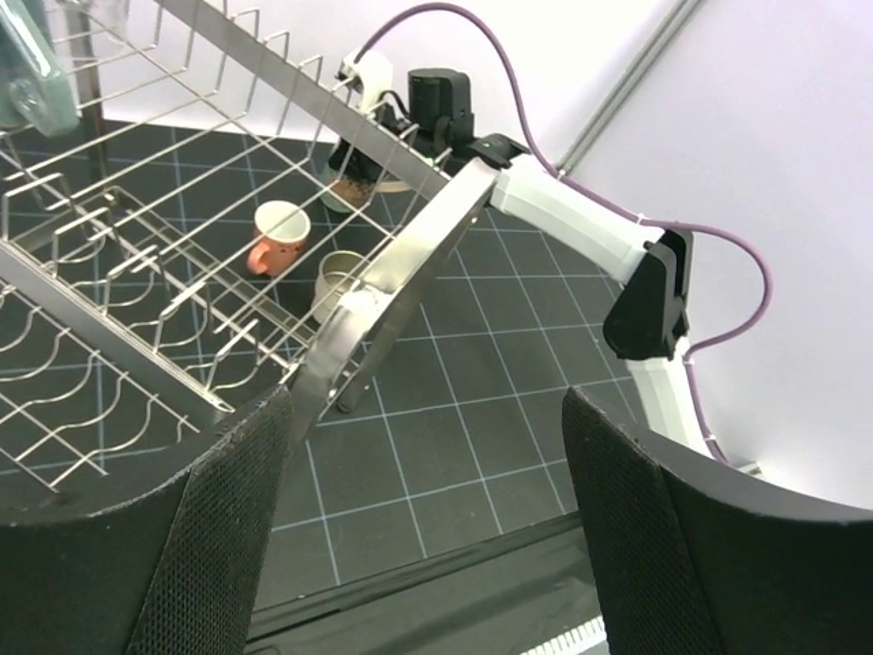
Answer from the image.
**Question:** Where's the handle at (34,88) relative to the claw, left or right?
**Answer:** Left

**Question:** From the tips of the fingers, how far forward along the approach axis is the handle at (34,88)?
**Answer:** 0.194 m

